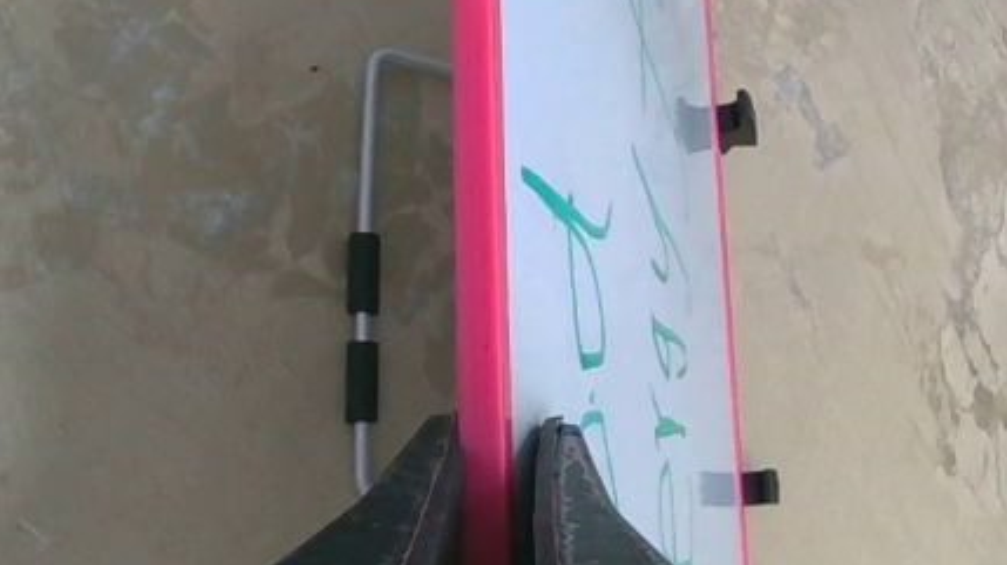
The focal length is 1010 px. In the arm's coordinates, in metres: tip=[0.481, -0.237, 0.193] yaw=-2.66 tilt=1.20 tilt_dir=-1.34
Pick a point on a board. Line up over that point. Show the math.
Board: at (588, 162)
Spot straight below the gripper: (199, 503)
Offset right in the picture ≈ 0.027 m
Offset up in the picture ≈ 0.056 m
Picture right, in the arm's axes = (cos(yaw), sin(yaw)) = (cos(-2.66), sin(-2.66)) = (-0.886, -0.463)
Picture up, in the arm's axes = (-sin(yaw), cos(yaw)) = (0.463, -0.886)
Move = offset right × picture right + offset up × picture up = 0.027 × (-0.886, -0.463) + 0.056 × (0.463, -0.886) = (0.002, -0.062) m
Goal = tip + move = (0.481, -0.237) + (0.002, -0.062) = (0.483, -0.299) m
Length of the move = √(0.002² + (-0.062)²) = 0.062 m
Lined up to begin with (within 0.02 m)? 0.062 ≥ 0.02, so no
